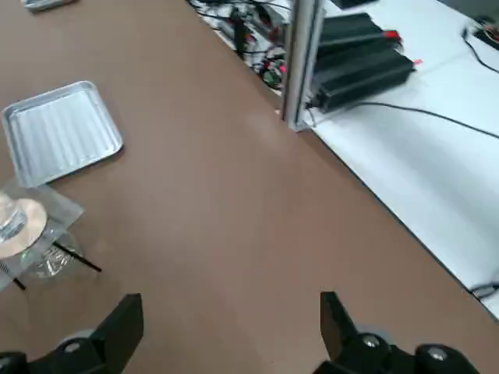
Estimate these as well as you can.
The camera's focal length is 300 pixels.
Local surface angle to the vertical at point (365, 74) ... 72 degrees
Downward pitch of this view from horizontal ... 57 degrees
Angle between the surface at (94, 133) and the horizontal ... 0 degrees
